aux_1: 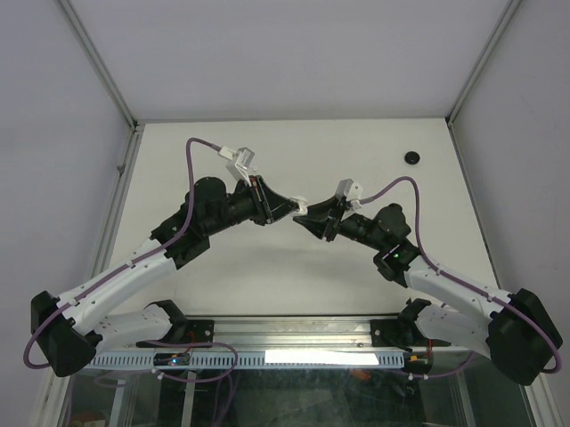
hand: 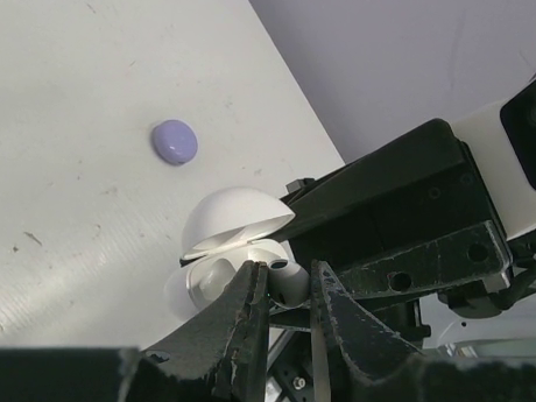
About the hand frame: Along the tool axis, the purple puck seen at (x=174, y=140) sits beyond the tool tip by 29cm.
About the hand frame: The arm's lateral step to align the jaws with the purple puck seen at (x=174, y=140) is 13cm to the left.
